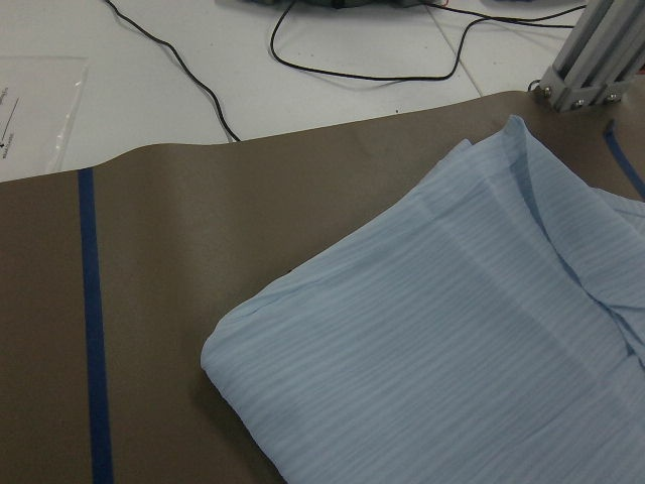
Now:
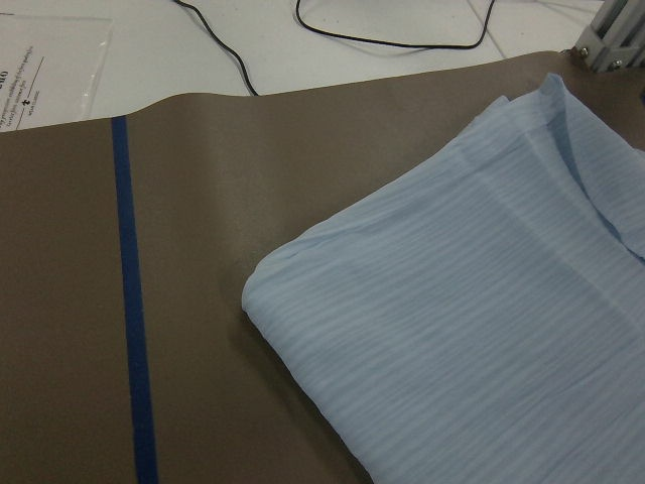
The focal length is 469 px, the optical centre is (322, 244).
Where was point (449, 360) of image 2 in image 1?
[408, 414]
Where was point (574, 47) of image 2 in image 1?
[538, 86]
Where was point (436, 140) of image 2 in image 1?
[400, 186]
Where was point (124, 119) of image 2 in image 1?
[91, 172]
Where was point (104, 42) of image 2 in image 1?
[80, 82]
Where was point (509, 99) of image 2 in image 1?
[471, 143]
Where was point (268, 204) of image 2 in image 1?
[232, 256]
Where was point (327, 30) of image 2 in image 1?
[301, 65]
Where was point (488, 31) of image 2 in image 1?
[461, 61]
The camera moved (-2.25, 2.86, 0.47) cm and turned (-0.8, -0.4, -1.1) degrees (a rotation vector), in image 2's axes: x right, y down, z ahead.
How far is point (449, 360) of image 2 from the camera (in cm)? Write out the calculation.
In image 1: (408, 414)
Lens distortion: small
With the camera's turn undone = (408, 414) rotated by (0.8, 0.4, 1.1) degrees = (408, 408)
Parallax in y = 408 − 360 = 48 px
Pixels from centre = 408 − 244 = 164 px
Depth = (focal length × move down − pixels from centre × move ahead) / parallax = (469 × 2.86 − 164 × 0.47) / 48 = (1341.34 − 77.08) / 48 = 1264.26 / 48 = 26.3 cm
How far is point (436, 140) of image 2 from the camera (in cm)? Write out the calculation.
In image 1: (400, 186)
Lens distortion: small
With the camera's turn undone = (400, 186) rotated by (0.8, 0.4, 1.1) degrees = (405, 181)
Parallax in y = 181 − 140 = 41 px
Pixels from centre = 181 − 244 = -63 px
Depth = (focal length × move down − pixels from centre × move ahead) / parallax = (469 × 2.86 − (-63) × 0.47) / 41 = (1341.34 − (-29.61)) / 41 = 1370.95 / 41 = 33.4 cm
